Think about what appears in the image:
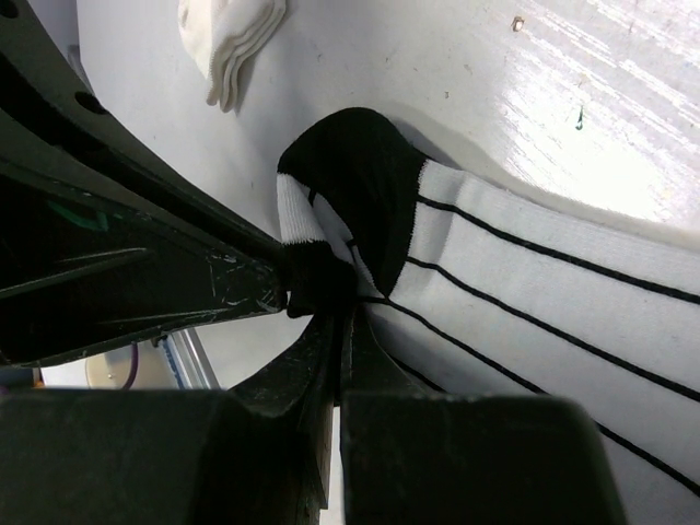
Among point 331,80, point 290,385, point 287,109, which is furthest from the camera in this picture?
point 287,109

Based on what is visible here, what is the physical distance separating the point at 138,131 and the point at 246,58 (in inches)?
8.34

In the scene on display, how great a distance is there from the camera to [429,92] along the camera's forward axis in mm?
114

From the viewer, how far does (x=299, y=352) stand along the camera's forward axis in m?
0.098

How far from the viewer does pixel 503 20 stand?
0.095 m

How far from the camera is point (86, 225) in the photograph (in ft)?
0.353

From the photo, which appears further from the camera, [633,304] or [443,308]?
[443,308]

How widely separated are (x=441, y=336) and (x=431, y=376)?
0.015 m

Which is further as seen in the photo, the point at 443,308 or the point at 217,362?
the point at 217,362

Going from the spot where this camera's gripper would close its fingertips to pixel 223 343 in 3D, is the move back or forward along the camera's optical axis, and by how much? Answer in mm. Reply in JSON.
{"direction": "forward", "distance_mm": 131}

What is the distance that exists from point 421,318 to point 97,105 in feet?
0.383

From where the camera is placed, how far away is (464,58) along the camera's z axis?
10.4 cm

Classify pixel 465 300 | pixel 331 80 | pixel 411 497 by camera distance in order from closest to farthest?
pixel 411 497 → pixel 465 300 → pixel 331 80

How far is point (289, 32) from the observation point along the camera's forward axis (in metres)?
0.159

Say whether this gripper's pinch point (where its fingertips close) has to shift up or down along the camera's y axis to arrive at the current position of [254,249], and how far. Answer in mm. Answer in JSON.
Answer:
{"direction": "up", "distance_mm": 21}

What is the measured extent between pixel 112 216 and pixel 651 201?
117 mm

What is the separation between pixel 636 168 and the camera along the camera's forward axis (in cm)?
8.0

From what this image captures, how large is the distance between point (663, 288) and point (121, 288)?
12.6 centimetres

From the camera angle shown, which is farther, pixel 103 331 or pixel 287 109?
pixel 287 109

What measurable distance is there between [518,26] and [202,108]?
0.619ft

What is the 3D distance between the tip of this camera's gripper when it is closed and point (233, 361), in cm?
15.0

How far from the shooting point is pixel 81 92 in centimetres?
12.7

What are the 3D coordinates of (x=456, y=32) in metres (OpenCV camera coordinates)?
(0.024, -0.056, 0.104)

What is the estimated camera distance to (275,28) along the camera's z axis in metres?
0.165

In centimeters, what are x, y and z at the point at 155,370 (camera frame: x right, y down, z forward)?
(-21.0, 11.4, 44.3)

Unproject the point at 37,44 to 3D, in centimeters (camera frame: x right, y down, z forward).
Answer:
(-9.3, -6.2, 12.3)

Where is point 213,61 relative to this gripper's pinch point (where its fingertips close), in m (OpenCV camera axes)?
(-0.057, -0.103, 0.033)
